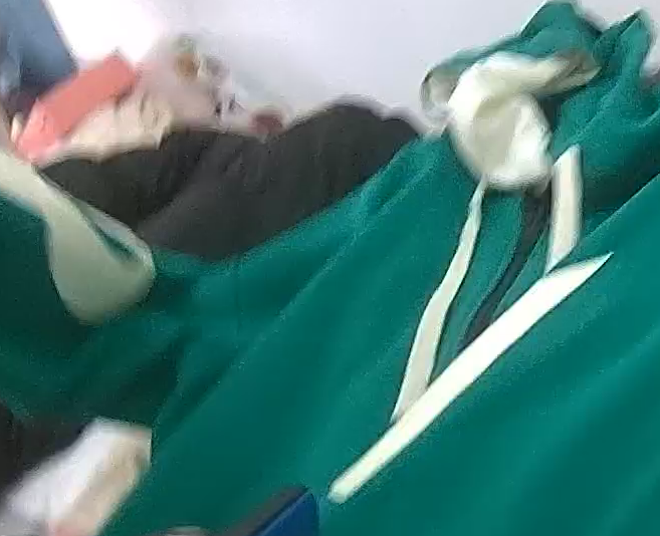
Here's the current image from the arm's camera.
So how far is the point at (169, 102) from the point at (611, 340)? (in inches) No need to be exact. Somewhere around 78 in.
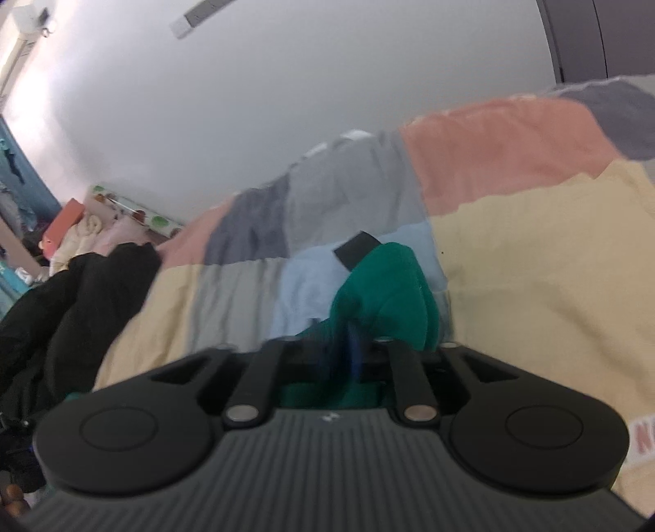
So how far is the point at (562, 230) from the point at (183, 310)? (in inches) No need to be exact. Somewhere around 16 in.
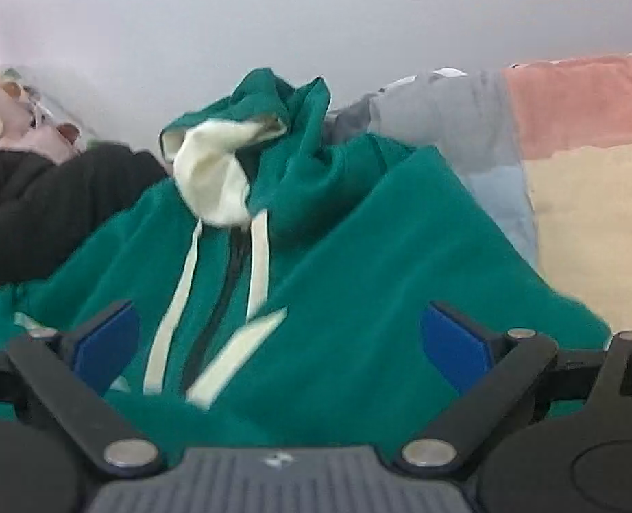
So how far is the point at (257, 168) from the point at (292, 300)? (in inches) No need to be exact. Somewhere around 8 in.
